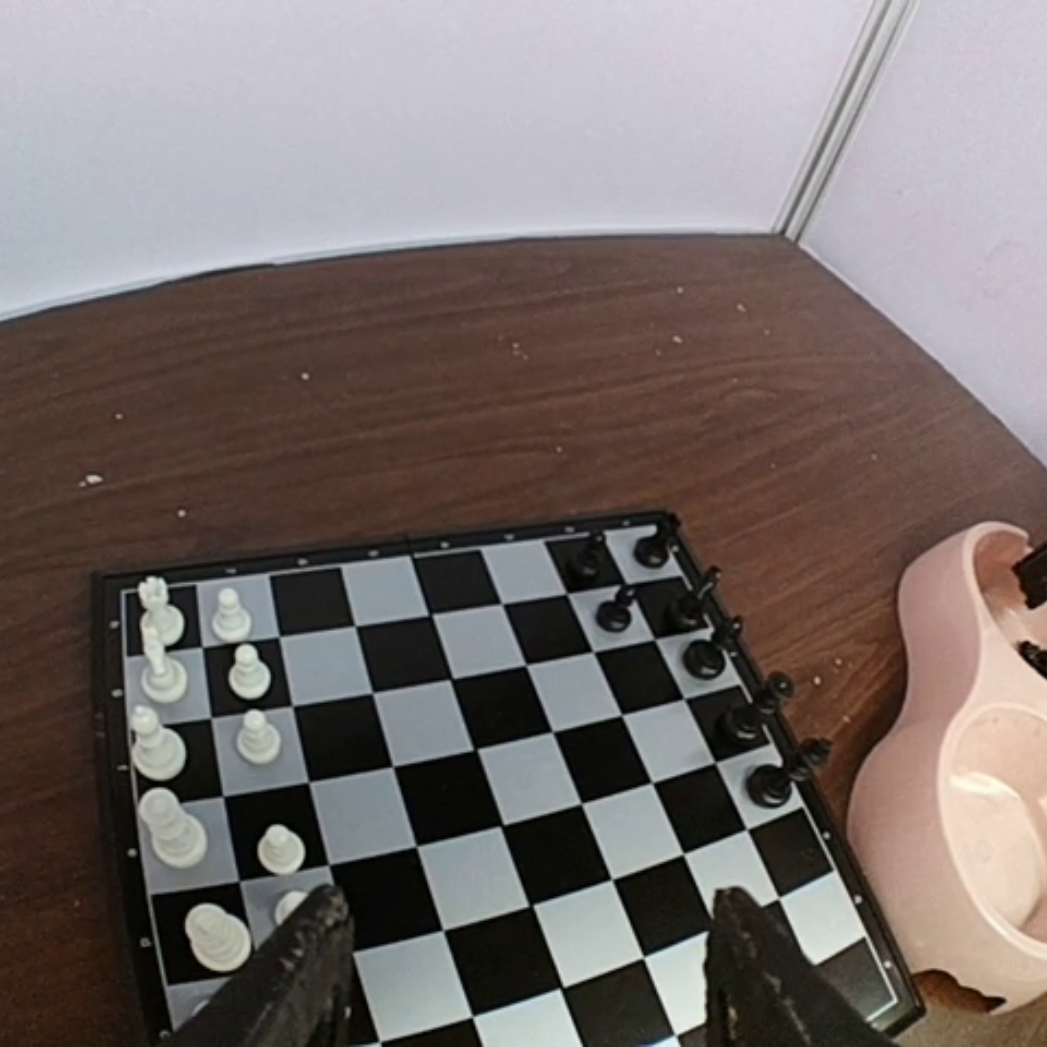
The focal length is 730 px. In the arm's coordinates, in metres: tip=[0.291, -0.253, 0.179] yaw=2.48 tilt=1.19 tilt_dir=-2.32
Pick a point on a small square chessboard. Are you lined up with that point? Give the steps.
Small square chessboard: at (515, 786)
Spot straight below the gripper: (424, 1021)
Error right in the image ≈ 0.028 m
Error up in the image ≈ 0.090 m
Image right, in the arm's axes = (cos(yaw), sin(yaw)) = (cos(2.48), sin(2.48)) = (-0.789, 0.614)
Image up, in the arm's axes = (-sin(yaw), cos(yaw)) = (-0.614, -0.789)
Move = error right · image right + error up · image up = 0.028 · (-0.789, 0.614) + 0.090 · (-0.614, -0.789) = (-0.077, -0.054) m
New position = tip + move = (0.291, -0.253) + (-0.077, -0.054) = (0.214, -0.307) m
Length of the move = √((-0.077)² + (-0.054)²) = 0.094 m
Lined up (within 0.02 m)? 0.094 ≥ 0.02, so no
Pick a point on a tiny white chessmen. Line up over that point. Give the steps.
Tiny white chessmen: at (158, 753)
Spot straight below the gripper: (424, 1021)
Error right in the image ≈ -0.102 m
Error up in the image ≈ 0.075 m
Image right, in the arm's axes = (cos(yaw), sin(yaw)) = (cos(2.48), sin(2.48)) = (-0.789, 0.614)
Image up, in the arm's axes = (-sin(yaw), cos(yaw)) = (-0.614, -0.789)
Move = error right · image right + error up · image up = -0.102 · (-0.789, 0.614) + 0.075 · (-0.614, -0.789) = (0.034, -0.122) m
New position = tip + move = (0.291, -0.253) + (0.034, -0.122) = (0.325, -0.375) m
Length of the move = √(0.034² + (-0.122)²) = 0.127 m
Already lined up (within 0.02 m)? 0.127 ≥ 0.02, so no
